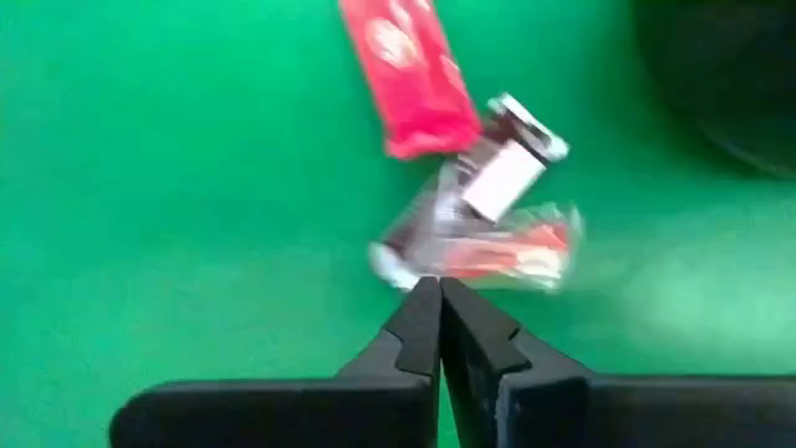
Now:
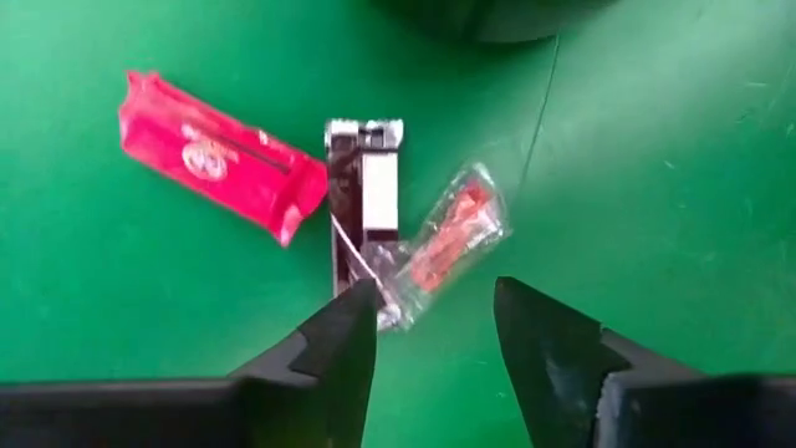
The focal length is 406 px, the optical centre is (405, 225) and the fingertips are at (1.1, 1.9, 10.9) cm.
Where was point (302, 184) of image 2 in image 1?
[448, 124]
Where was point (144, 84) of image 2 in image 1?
out of view
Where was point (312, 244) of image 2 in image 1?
[410, 176]
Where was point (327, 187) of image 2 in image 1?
[469, 143]
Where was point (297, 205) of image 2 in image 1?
[430, 135]
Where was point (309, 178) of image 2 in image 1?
[457, 123]
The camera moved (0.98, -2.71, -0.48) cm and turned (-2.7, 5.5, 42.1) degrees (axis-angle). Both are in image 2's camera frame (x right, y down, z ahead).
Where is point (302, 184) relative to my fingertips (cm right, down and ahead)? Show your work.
Match in image 1: (448, 124)
Lens distortion: small
Without the rotation = (448, 124) rotated by (2.7, -5.5, -42.1) degrees = (326, 116)
Disparity in y = 116 - 184 = -68 px
Pixels from centre = 116 - 225 = -109 px
Depth = (focal length * move down - pixels from centre * move ahead) / disparity = (406 * (-2.71) - (-109) * (-0.48)) / (-68) = (-1100.26 - 52.32) / (-68) = -1152.58 / (-68) = 16.9 cm
Right of the camera = (x - centre x) * depth / focal length = (302 - 405) * 16.9 / 406 = -4.3 cm
Down from the camera = (y - centre y) * depth / focal length = (184 - 225) * 16.9 / 406 = -1.7 cm
From the fingertips = (right, down, depth) - fingertips = (-4.3, -1.7, 16.9) - (1.1, 1.9, 10.9) = (-5.4, -3.6, 6.0) cm
If I closed now, would that point be between the fingertips? no
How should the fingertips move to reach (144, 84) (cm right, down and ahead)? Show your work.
Match in image 1: out of view, so can't triangulate
Depth by eye: about 16.6 cm
Right of the camera: about -10.8 cm
Down from the camera: about -5.9 cm
From the fingertips = (right, down, depth) - fingertips = (-10.8, -5.9, 16.6) - (1.1, 1.9, 10.9) = (-11.9, -7.8, 5.7) cm
If I closed now, would that point be between the fingertips? no
